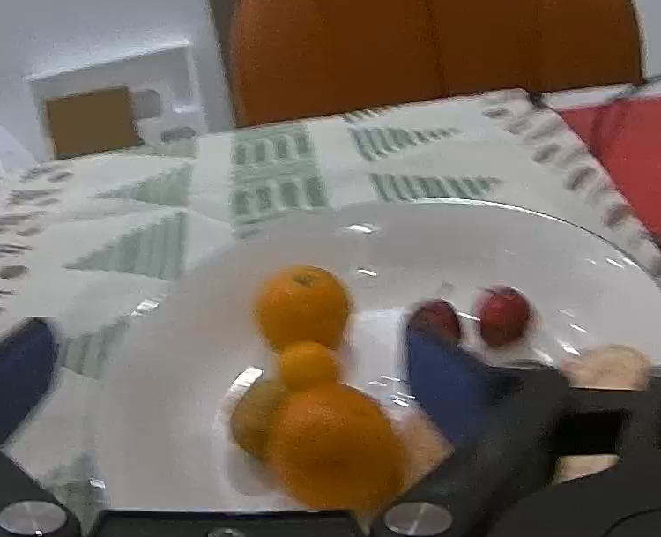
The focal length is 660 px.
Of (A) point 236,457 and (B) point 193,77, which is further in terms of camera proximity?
(B) point 193,77

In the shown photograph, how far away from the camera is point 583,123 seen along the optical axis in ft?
1.409

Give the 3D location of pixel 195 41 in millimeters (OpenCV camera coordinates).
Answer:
(-343, -583, 1605)

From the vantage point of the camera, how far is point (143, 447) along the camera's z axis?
212 millimetres

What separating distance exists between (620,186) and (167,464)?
0.978ft

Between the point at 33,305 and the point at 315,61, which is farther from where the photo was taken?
the point at 315,61

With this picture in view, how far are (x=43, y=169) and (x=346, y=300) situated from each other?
13.69 inches

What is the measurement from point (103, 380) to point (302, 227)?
114 mm

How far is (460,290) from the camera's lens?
0.916 ft

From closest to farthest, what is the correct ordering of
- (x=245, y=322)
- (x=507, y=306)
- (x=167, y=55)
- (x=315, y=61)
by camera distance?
(x=507, y=306) < (x=245, y=322) < (x=315, y=61) < (x=167, y=55)

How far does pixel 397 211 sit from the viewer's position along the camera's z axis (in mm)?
296

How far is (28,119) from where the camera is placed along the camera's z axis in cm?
167.3

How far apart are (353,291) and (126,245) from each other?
0.517ft

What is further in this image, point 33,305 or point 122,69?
point 122,69

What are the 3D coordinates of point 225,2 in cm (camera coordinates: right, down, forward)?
(-25.7, -67.0, 155.4)

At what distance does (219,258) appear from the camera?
28.4cm

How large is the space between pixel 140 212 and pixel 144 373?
0.631ft

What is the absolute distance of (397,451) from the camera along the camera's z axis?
20.0cm

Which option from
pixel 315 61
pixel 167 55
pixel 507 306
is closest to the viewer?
pixel 507 306

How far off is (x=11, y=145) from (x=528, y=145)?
5.062ft

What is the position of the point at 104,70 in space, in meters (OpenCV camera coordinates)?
(-0.587, -0.512, 1.595)

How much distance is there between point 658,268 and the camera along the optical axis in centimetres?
26.0

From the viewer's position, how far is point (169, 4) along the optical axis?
5.080 feet
